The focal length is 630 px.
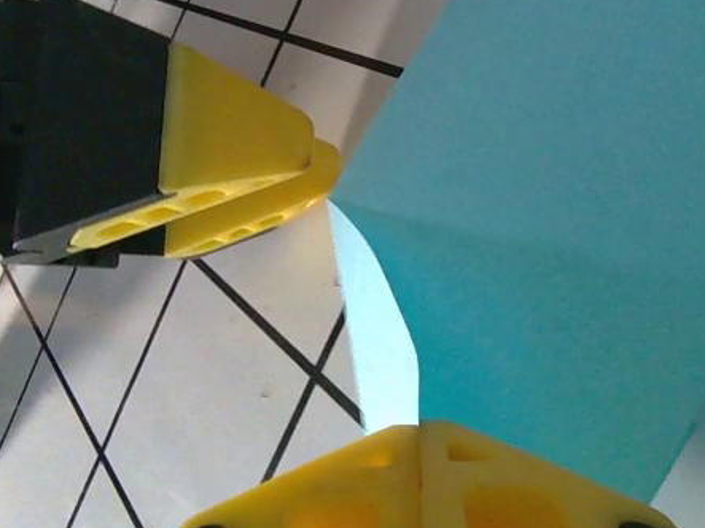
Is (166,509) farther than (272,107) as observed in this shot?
Yes

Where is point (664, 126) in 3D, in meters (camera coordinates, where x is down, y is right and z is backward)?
(-0.031, 0.071, -0.135)

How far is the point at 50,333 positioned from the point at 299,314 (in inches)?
8.13

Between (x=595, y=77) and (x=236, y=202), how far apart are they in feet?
0.371

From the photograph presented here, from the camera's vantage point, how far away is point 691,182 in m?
0.129

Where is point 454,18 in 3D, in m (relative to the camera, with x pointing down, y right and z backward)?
(-0.074, 0.031, -0.183)

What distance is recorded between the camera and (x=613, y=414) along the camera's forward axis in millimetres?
127

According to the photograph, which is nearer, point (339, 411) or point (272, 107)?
point (272, 107)

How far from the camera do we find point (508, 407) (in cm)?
13.4

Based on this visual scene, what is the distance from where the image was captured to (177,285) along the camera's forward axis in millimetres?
278

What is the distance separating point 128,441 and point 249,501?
0.757 feet

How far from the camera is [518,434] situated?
0.131 meters

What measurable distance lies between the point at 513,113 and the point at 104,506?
240 mm

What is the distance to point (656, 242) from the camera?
0.130m

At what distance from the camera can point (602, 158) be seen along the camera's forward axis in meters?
0.141

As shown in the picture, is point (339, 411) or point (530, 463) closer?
point (530, 463)

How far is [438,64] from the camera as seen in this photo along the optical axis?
0.588ft

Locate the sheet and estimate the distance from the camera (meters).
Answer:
(611, 156), 0.140 meters
